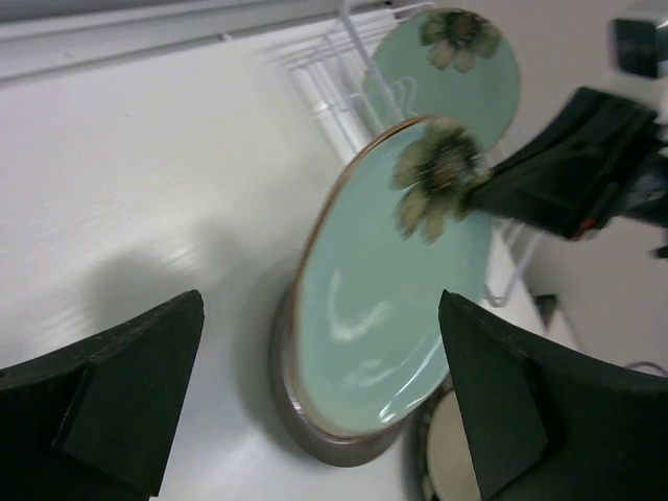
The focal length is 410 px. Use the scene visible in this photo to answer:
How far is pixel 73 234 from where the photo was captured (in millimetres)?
312

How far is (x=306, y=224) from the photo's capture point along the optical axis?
1.544 ft

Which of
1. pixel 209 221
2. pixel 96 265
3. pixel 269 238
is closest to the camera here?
pixel 96 265

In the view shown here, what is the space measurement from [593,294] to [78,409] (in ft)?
3.136

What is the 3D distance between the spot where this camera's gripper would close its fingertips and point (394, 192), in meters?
0.103

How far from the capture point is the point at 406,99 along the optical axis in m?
0.540

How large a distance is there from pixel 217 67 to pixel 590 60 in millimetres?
578

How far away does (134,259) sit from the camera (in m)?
0.338

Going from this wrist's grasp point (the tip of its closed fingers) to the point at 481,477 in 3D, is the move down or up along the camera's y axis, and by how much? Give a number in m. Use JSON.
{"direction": "down", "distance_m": 0.041}

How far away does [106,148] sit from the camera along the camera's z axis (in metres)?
0.341

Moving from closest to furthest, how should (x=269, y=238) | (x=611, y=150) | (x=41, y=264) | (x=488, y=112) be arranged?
(x=611, y=150) → (x=41, y=264) → (x=269, y=238) → (x=488, y=112)

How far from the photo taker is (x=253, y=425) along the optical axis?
37.7 cm

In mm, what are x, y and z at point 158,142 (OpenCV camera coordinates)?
(-165, -99, 373)

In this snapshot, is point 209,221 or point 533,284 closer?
point 209,221

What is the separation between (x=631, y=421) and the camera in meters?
0.053

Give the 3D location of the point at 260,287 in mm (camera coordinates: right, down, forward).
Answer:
(-78, 37, 413)

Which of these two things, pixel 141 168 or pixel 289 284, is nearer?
pixel 141 168

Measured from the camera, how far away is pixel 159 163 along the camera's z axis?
370mm

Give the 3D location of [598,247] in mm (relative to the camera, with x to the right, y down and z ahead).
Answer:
(504, -6, 785)

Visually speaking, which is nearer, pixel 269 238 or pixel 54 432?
pixel 54 432

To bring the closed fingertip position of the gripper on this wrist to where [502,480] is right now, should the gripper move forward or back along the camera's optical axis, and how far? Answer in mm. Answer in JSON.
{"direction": "back", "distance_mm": 55}

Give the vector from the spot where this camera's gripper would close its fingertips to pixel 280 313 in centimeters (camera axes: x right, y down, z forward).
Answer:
(-5.0, 4.3, 25.1)

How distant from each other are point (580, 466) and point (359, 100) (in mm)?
557

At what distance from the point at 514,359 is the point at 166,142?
1.224 feet

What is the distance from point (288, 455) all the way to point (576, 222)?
32.7 cm

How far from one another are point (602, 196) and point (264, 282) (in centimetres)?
30.1

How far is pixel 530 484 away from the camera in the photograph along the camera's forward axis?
82 millimetres
